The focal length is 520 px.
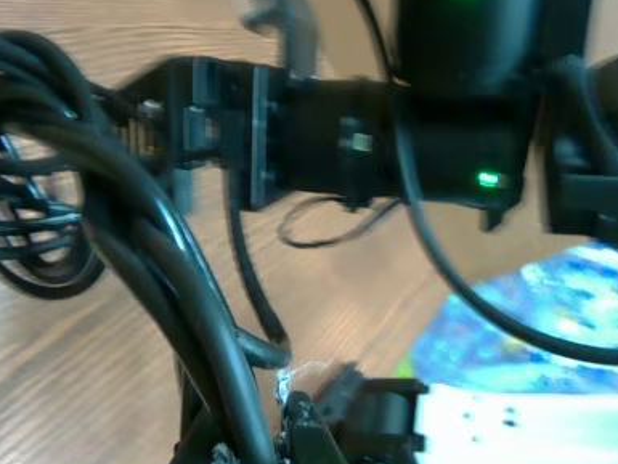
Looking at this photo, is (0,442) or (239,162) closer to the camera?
(239,162)

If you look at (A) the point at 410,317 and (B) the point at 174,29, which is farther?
(A) the point at 410,317

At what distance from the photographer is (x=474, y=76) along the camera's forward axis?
0.664ft

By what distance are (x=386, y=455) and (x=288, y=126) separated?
27.5 cm

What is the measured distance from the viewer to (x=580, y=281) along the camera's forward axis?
897 millimetres

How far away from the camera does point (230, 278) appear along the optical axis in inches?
22.35

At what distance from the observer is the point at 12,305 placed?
391 millimetres

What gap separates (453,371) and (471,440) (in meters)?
0.688

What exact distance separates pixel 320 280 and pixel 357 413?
0.881ft

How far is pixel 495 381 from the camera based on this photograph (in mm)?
1009

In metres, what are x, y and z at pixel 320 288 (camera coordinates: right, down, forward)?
(0.013, 0.072, 0.672)

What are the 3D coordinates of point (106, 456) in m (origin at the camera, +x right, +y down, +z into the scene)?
(-0.159, 0.176, 0.398)

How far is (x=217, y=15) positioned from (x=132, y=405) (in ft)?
1.876

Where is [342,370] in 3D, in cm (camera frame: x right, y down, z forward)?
(3.9, 16.4, 62.5)

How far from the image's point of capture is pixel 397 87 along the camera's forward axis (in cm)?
22.6

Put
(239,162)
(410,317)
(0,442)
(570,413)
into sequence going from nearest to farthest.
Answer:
1. (239,162)
2. (0,442)
3. (570,413)
4. (410,317)

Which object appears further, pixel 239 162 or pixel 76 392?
pixel 76 392

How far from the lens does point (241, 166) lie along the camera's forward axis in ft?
0.739

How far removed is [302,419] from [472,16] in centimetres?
16.3

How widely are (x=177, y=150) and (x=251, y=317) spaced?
37.7cm

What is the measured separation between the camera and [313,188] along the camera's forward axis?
25.1cm

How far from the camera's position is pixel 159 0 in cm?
67.7

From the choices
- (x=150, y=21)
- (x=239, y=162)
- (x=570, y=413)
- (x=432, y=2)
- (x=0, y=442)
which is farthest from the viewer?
(x=150, y=21)
